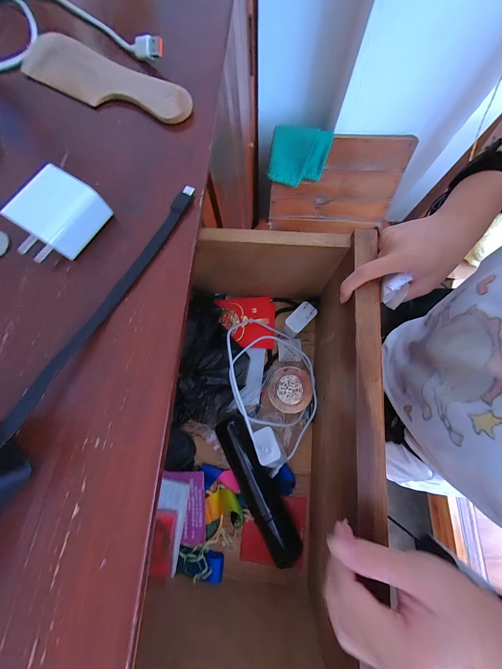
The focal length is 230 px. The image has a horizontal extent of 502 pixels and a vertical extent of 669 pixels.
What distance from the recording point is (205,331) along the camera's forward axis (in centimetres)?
35.6

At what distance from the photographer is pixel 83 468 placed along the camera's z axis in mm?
153

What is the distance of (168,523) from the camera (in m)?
0.327

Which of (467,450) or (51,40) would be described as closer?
(467,450)

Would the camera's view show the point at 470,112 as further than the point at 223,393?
Yes

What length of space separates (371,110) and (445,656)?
98.8 cm

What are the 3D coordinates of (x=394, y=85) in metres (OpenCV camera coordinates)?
(0.373, -0.646, 0.596)

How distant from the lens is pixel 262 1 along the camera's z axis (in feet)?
1.897

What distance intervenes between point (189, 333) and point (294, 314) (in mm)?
162

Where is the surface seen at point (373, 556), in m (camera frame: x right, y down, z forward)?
(0.081, 0.146, 0.152)

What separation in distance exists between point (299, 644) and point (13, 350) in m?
0.414

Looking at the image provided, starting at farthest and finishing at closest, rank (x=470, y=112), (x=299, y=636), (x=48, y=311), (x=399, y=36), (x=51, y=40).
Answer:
(x=470, y=112) > (x=399, y=36) > (x=299, y=636) > (x=51, y=40) > (x=48, y=311)

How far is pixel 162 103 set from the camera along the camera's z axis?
8.17 inches

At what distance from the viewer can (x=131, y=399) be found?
16.3cm

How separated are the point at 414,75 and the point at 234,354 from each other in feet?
2.736

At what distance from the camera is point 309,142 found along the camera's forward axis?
676 mm

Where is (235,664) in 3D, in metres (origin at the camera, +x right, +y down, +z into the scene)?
(-0.015, 0.330, 0.230)

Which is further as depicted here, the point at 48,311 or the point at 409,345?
the point at 409,345

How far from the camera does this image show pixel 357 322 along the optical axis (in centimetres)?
22.4

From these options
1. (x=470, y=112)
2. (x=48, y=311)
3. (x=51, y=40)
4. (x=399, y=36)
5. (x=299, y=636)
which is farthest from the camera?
(x=470, y=112)

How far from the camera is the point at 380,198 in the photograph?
80.6cm

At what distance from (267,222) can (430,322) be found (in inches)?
29.68

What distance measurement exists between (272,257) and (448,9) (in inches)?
28.01
